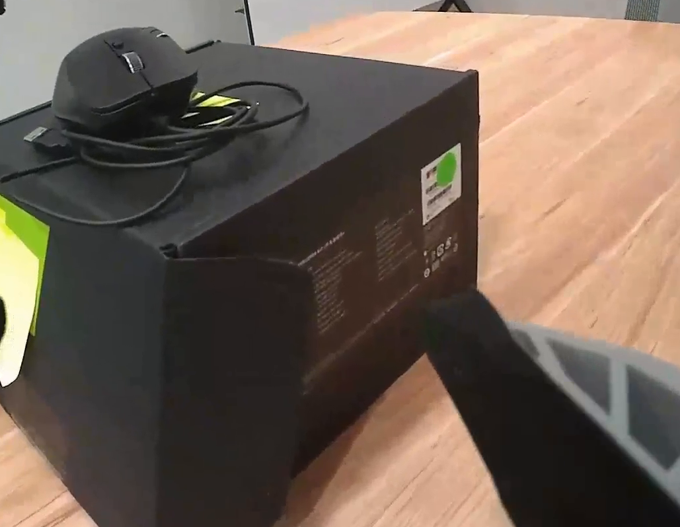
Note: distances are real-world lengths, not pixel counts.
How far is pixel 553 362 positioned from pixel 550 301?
35.0 cm

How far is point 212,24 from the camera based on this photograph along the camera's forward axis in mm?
2338

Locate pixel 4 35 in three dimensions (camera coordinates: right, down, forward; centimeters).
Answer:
(-105.1, -70.7, 180.5)

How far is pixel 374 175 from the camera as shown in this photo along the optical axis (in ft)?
0.992

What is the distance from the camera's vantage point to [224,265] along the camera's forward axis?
0.757 feet

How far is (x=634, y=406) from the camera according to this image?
0.296 feet

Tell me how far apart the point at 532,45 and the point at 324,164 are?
702 millimetres

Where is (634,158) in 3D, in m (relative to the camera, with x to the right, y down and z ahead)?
(0.257, -0.086, 0.576)

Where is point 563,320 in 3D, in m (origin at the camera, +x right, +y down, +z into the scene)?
(0.135, 0.035, 0.414)

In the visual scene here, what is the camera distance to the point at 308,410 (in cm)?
31.9

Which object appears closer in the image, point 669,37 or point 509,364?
point 509,364

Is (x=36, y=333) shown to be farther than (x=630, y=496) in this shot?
Yes

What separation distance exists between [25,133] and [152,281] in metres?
0.180

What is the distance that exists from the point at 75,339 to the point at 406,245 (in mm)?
169

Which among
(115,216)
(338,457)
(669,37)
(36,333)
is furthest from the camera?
(669,37)

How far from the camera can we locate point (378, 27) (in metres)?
1.047

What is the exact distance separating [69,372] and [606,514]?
0.844 feet

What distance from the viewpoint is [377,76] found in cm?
36.2

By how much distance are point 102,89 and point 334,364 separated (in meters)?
0.173

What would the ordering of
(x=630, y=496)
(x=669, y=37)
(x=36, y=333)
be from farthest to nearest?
1. (x=669, y=37)
2. (x=36, y=333)
3. (x=630, y=496)

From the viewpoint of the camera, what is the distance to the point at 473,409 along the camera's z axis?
0.107 meters

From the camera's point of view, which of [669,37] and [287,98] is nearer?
[287,98]

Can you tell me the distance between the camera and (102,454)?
283 millimetres
